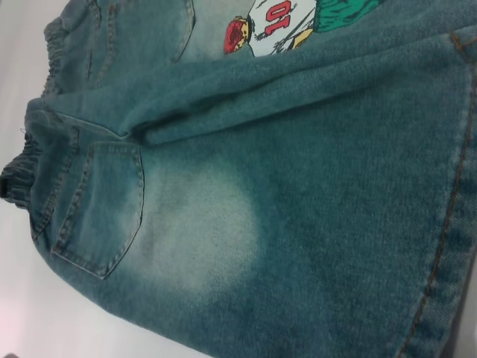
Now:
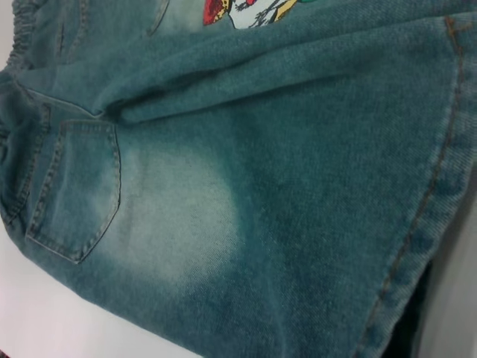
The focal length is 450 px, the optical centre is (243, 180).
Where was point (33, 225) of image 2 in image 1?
[60, 242]
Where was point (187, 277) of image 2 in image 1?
[210, 286]
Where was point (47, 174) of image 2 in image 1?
[75, 193]
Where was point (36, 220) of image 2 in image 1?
[62, 237]
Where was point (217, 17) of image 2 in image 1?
[237, 46]
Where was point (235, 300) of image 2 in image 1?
[256, 306]
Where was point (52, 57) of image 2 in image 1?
[80, 85]
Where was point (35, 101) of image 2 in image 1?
[64, 124]
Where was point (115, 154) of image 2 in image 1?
[140, 173]
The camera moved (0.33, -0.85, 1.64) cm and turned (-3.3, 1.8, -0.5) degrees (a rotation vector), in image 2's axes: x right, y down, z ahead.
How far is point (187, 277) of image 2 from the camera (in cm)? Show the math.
Match in image 1: (210, 286)
Lens distortion: small
Corrected for the turn = (210, 286) rotated by (3.3, -1.8, 0.5) degrees = (195, 259)
Shift in y = 259 − 277 = -18 px
Pixels from centre = 259 − 180 = 79 px
Depth = (focal length × move down − pixels from centre × move ahead) / shift = (450 × (-0.85) − 79 × 1.64) / (-18) = (-382.5 − 129.56) / (-18) = -512.06 / (-18) = 28.4 cm
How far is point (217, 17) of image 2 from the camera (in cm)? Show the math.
Match in image 1: (237, 46)
Lens distortion: small
Corrected for the turn = (237, 46) rotated by (3.3, -1.8, 0.5) degrees = (224, 17)
Shift in x = 224 − 217 = 7 px, too small to triangulate
Depth by eye ≈ 31.1 cm
